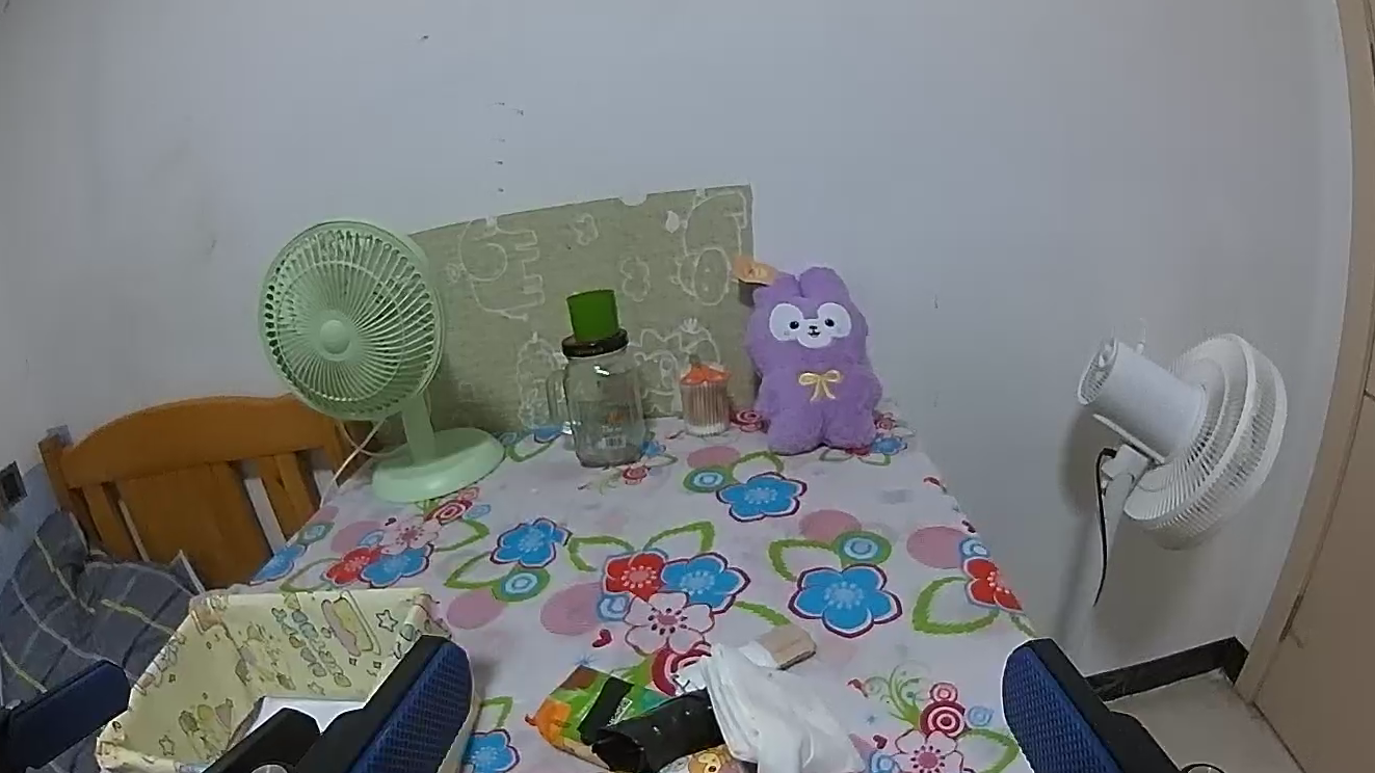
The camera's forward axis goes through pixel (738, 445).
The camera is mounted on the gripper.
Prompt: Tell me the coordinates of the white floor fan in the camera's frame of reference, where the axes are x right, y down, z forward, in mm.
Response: (549, -33, 636)

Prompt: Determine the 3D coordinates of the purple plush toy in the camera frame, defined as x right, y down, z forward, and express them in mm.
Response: (84, -104, 677)

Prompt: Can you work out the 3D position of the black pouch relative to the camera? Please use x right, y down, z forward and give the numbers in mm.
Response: (-37, 131, 288)

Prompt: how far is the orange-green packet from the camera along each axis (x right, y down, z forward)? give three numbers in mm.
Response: (-89, 143, 355)

